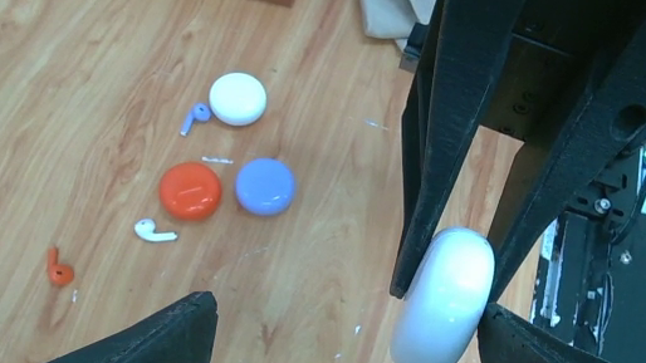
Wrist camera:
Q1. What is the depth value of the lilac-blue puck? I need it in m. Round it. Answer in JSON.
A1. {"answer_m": 0.40}

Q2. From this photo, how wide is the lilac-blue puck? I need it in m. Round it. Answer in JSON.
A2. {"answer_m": 0.05}

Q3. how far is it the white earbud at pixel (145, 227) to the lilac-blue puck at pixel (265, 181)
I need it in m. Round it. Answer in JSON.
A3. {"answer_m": 0.10}

